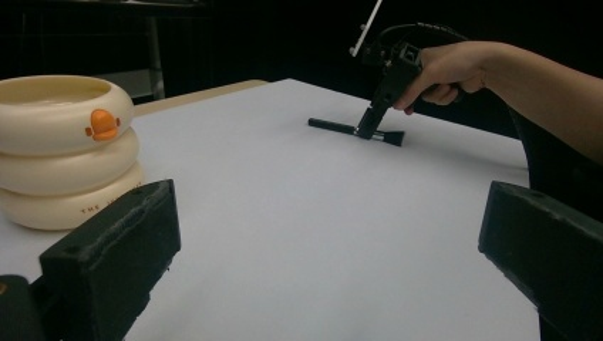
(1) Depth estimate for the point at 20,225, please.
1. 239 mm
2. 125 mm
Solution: 1. 239 mm
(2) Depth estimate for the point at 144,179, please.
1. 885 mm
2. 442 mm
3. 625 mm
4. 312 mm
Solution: 4. 312 mm
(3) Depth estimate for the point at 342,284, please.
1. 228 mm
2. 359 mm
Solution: 1. 228 mm
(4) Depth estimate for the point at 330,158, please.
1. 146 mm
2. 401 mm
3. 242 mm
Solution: 2. 401 mm
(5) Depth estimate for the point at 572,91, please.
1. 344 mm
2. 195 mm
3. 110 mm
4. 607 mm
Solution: 1. 344 mm
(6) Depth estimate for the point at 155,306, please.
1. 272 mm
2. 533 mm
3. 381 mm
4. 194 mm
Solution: 4. 194 mm
